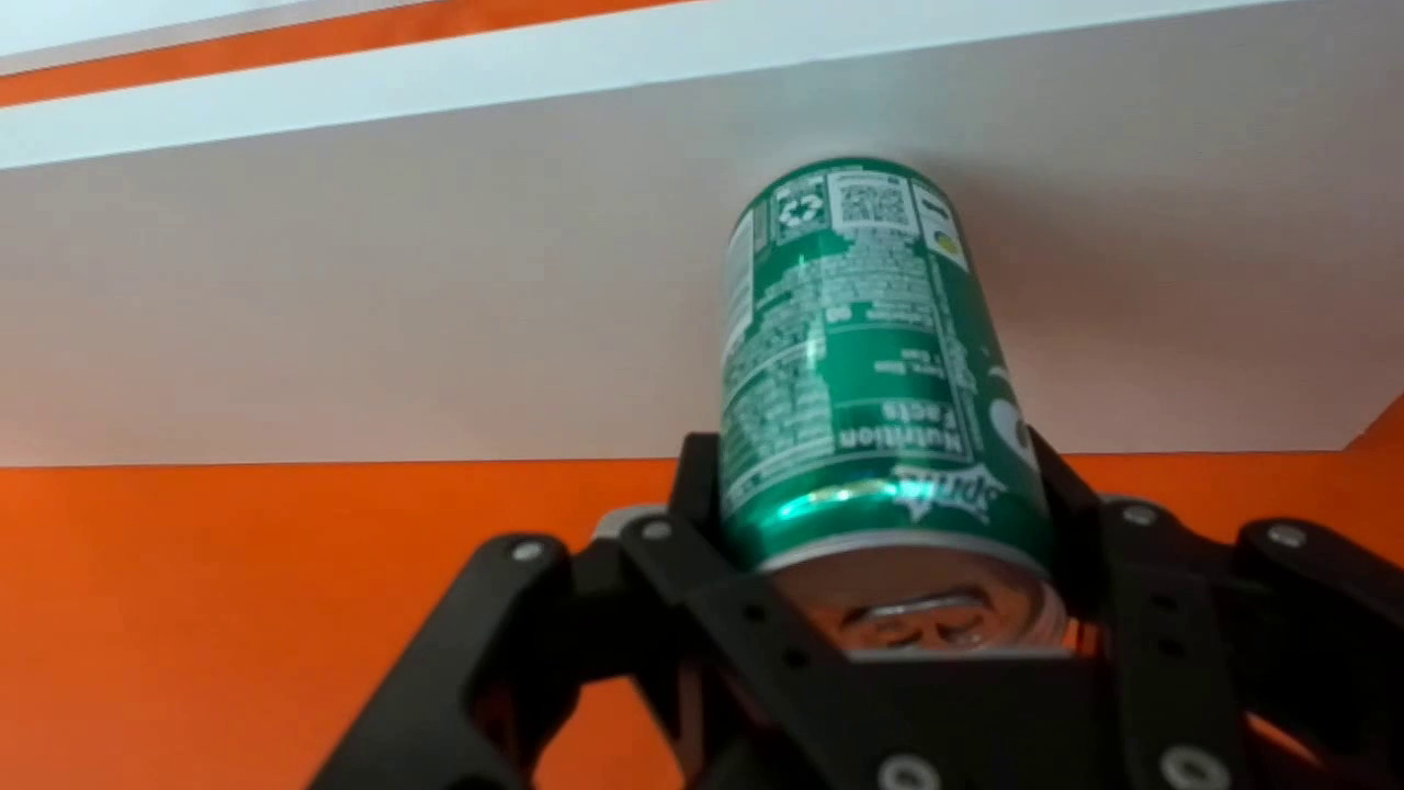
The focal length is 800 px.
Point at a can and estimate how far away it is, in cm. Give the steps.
Position in the image: (878, 351)
Edges: (719, 440), (1015, 393)
Size in pixels = sqrt((1015 - 719)^2 + (440 - 393)^2) = 300 px
Physical size ≈ 5.2 cm
Depth = focal length * physical size / size in pixels = 800 * 5.2 / 300 = 13.9 cm
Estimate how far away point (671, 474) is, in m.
0.356
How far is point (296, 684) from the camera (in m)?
0.347
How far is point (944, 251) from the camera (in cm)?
15.8
